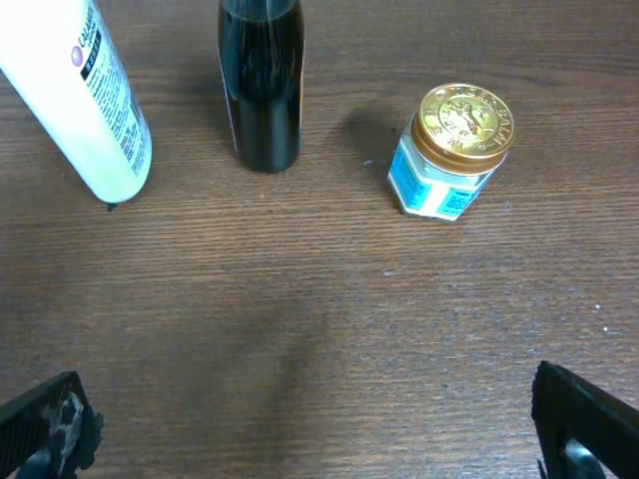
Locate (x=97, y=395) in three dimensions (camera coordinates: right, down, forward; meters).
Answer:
(-0.088, 0.062, 0.165)

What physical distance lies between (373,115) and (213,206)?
10.0 centimetres

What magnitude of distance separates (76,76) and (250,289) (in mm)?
105

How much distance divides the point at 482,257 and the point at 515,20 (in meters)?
0.172

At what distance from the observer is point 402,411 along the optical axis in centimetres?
17.1

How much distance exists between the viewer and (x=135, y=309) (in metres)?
0.181

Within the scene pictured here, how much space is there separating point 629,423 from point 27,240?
0.223 meters

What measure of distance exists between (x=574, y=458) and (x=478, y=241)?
5.38 inches

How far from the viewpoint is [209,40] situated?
257 mm

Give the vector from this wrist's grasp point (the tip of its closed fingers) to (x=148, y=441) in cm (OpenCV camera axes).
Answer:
(-5.9, 4.2, 6.5)

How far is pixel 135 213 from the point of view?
0.662 ft

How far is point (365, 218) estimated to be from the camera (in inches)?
8.19

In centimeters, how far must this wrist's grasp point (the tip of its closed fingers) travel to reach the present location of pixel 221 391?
8.6

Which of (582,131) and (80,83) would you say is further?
(582,131)

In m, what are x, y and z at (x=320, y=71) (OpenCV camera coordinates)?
(0.000, -0.098, 0.250)

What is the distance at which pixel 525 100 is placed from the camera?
0.248m

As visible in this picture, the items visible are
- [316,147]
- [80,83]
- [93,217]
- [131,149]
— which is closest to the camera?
[80,83]

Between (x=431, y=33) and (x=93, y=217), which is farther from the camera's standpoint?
(x=431, y=33)

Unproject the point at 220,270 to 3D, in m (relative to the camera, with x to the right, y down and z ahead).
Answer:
(-0.045, 0.014, 0.192)

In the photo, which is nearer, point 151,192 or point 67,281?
point 67,281

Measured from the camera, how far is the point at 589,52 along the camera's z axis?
0.268 meters

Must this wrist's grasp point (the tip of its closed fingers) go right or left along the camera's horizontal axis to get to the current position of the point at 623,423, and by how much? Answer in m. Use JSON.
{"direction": "right", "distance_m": 0.052}

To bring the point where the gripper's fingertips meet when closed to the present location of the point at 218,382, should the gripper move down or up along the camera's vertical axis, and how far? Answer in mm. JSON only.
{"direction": "down", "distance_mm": 23}

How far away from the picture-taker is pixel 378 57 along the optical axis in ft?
0.844

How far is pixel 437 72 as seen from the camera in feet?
0.833

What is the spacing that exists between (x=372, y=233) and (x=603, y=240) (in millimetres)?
109

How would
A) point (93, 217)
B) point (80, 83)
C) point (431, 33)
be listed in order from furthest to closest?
point (431, 33)
point (93, 217)
point (80, 83)
